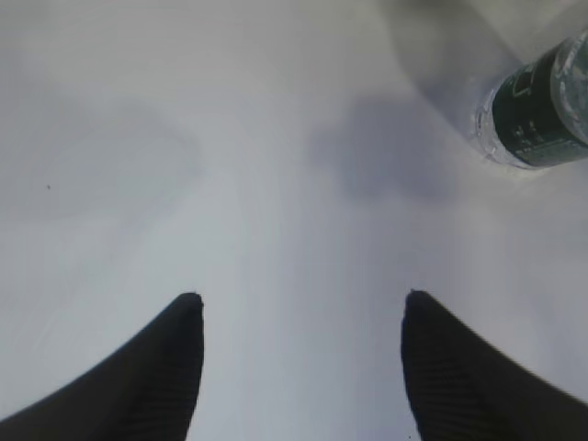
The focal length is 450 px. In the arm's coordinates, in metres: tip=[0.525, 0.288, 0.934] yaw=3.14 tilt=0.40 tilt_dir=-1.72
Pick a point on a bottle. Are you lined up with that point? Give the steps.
Bottle: at (542, 114)
Going straight down, the gripper lands at: (283, 265)
Gap right in the image ~ 0.119 m
Gap up in the image ~ 0.077 m
Image right, in the arm's axes = (cos(yaw), sin(yaw)) = (cos(3.14), sin(3.14)) = (-1.000, 0.002)
Image up, in the arm's axes = (-sin(yaw), cos(yaw)) = (-0.002, -1.000)
Move = gap right * image right + gap up * image up = 0.119 * (-1.000, 0.002) + 0.077 * (-0.002, -1.000) = (-0.119, -0.077) m
Target = tip + move = (0.525, 0.288) + (-0.119, -0.077) = (0.406, 0.211) m
Distance to move = sqrt((-0.119)**2 + (-0.077)**2) = 0.142 m
Lined up (within 0.02 m)? 0.142 >= 0.02, so no
